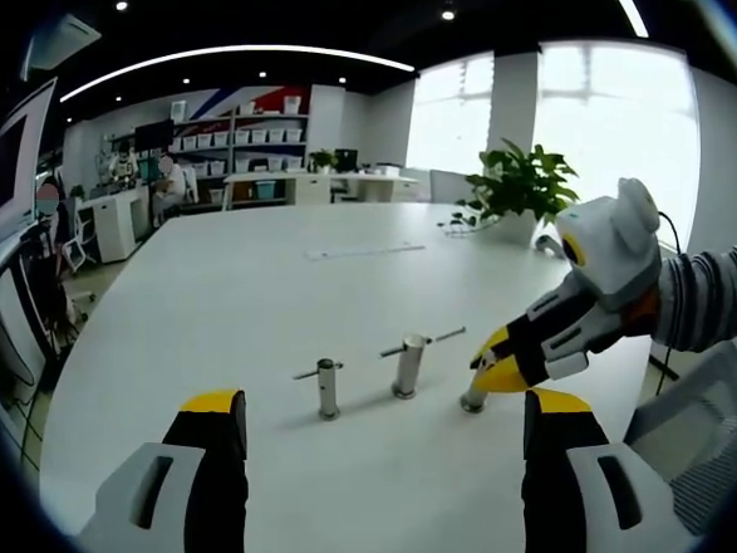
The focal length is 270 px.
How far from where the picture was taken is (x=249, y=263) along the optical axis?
1.598 feet

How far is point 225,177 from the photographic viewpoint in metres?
4.24

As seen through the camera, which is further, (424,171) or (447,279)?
(424,171)

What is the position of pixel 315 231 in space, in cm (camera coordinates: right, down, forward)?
(-14.4, -12.1, 70.9)

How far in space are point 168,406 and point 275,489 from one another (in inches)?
5.22

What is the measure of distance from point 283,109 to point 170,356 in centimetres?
570.7

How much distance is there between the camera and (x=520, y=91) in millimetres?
2097

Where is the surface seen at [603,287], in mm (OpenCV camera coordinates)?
(147, 7, 118)

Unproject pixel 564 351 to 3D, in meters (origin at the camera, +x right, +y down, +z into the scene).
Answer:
(0.136, 0.052, 0.144)

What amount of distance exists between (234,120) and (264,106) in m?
0.86

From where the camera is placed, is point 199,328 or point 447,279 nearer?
point 199,328

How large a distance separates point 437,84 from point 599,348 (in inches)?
184.65

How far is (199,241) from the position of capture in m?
0.59

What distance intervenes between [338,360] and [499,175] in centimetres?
84.6

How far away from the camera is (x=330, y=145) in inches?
200.94

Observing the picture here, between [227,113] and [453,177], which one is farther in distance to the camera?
[227,113]

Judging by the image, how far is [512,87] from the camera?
85.19 inches

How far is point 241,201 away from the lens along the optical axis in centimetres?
422.2

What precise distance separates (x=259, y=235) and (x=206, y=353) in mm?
458

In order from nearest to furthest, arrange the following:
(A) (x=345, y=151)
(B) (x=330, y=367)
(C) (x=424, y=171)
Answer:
(B) (x=330, y=367)
(A) (x=345, y=151)
(C) (x=424, y=171)

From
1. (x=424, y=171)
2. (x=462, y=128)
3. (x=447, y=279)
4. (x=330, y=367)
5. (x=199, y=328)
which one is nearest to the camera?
(x=330, y=367)

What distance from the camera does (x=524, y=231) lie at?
79.9 cm

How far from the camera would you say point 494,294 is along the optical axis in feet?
1.45
